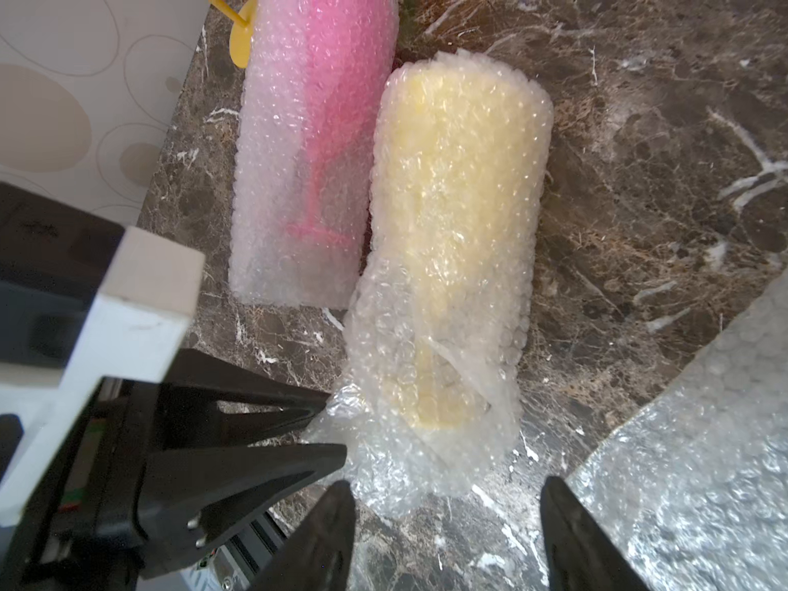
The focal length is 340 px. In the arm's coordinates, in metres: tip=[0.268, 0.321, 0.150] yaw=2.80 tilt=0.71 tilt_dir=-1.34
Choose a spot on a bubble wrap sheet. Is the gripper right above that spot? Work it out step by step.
Bubble wrap sheet: pixel (760, 491)
Spot straight below the gripper: (538, 412)
Error right in the image ≈ 0.107 m
Error up in the image ≈ -0.026 m
Image right, in the arm's axes = (cos(yaw), sin(yaw)) = (cos(2.80), sin(2.80)) = (-0.942, 0.335)
Image up, in the arm's axes = (-sin(yaw), cos(yaw)) = (-0.335, -0.942)
Move = error right · image right + error up · image up = 0.107 · (-0.942, 0.335) + (-0.026) · (-0.335, -0.942) = (-0.092, 0.060) m
Target = tip + move = (0.268, 0.321) + (-0.092, 0.060) = (0.176, 0.381) m
Length of the move = √((-0.092)² + 0.060²) = 0.110 m
Lined up (within 0.02 m)? 0.110 ≥ 0.02, so no
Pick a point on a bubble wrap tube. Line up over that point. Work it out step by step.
Bubble wrap tube: pixel (422, 413)
Spot straight below the gripper: (538, 412)
Error right in the image ≈ -0.044 m
Error up in the image ≈ 0.007 m
Image right, in the arm's axes = (cos(yaw), sin(yaw)) = (cos(2.80), sin(2.80)) = (-0.942, 0.335)
Image up, in the arm's axes = (-sin(yaw), cos(yaw)) = (-0.335, -0.942)
Move = error right · image right + error up · image up = -0.044 · (-0.942, 0.335) + 0.007 · (-0.335, -0.942) = (0.039, -0.021) m
Target = tip + move = (0.268, 0.321) + (0.039, -0.021) = (0.307, 0.300) m
Length of the move = √(0.039² + (-0.021)²) = 0.044 m
Lined up already (within 0.02 m)? 0.044 ≥ 0.02, so no
